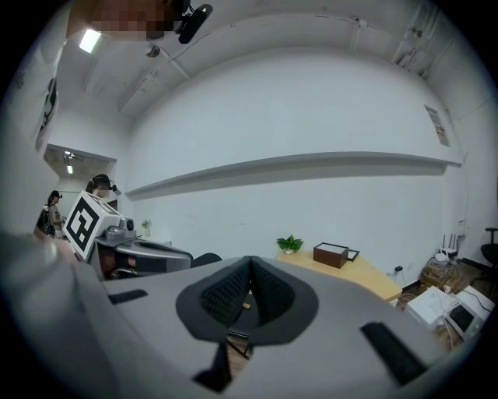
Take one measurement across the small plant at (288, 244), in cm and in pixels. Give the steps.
Real span ~ 19.9 cm
Endpoints: (279, 247), (303, 241)
Span in pixels = sqrt((303 - 279)**2 + (247 - 241)**2) = 25 px
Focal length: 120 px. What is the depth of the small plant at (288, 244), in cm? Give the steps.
Distance = focal length * real span / span in pixels = 120 * 19.9 / 25 = 95.5 cm
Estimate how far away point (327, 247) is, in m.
0.698
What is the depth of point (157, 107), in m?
1.405
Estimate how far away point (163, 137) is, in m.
1.248
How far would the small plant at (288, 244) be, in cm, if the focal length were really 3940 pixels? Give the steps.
Distance = focal length * real span / span in pixels = 3940 * 19.9 / 25 = 3136.2 cm
